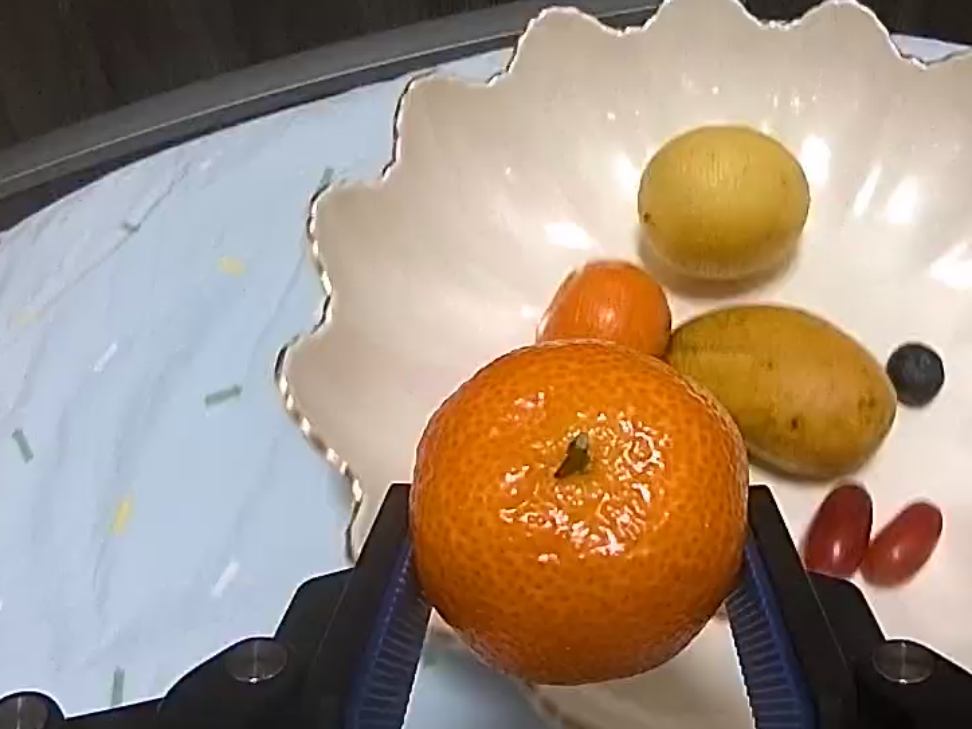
Operator: Compare the depth of the white scalloped bowl at pixel column 956, row 230 and the orange at pixel column 575, row 497; which is closer to the camera?
Robot: the orange
Operator: teleop here, will the orange at pixel column 575, row 497 fit between the pads at 2cm open? Answer yes or no.
Robot: no
Operator: Give me the range from the camera to the blueberry at pixel column 918, row 376.
Robot: 26cm
